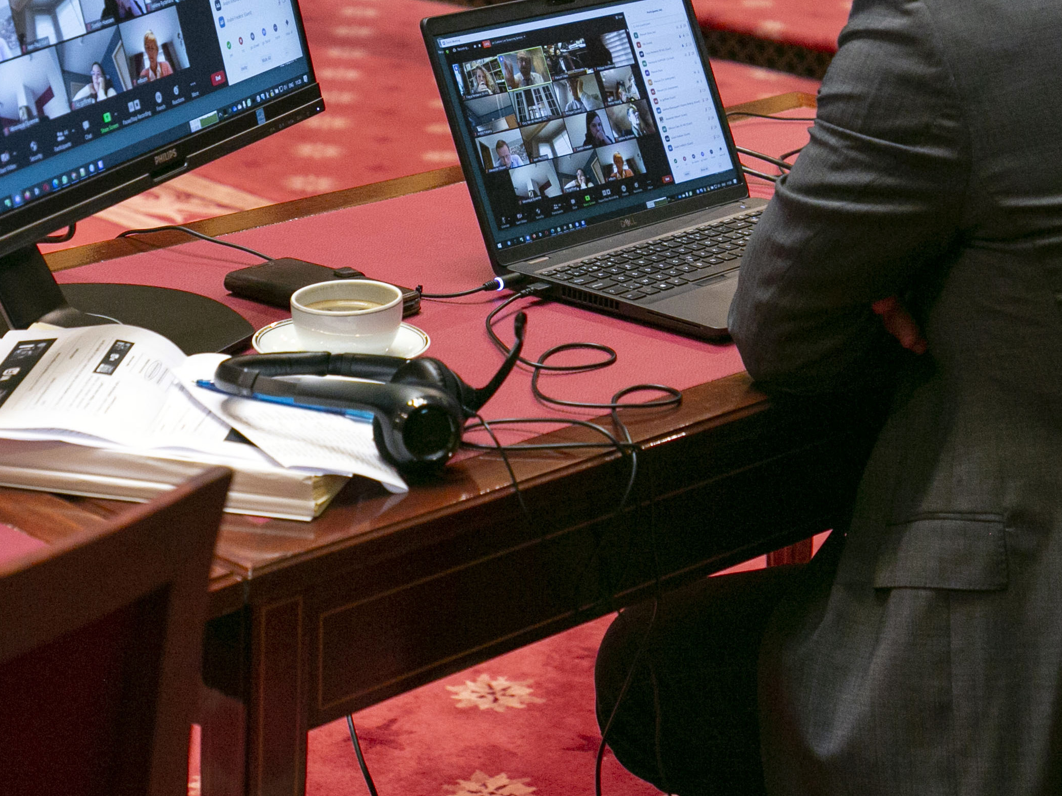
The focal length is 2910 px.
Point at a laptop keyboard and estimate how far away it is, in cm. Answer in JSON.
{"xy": [664, 260], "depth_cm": 243.3}
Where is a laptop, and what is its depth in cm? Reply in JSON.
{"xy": [598, 150], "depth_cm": 248.1}
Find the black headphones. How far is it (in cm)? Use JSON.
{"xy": [380, 393], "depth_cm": 199.7}
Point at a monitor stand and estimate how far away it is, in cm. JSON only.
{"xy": [56, 304], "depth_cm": 221.4}
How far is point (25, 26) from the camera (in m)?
2.12
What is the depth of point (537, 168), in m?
2.43
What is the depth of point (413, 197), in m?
2.64
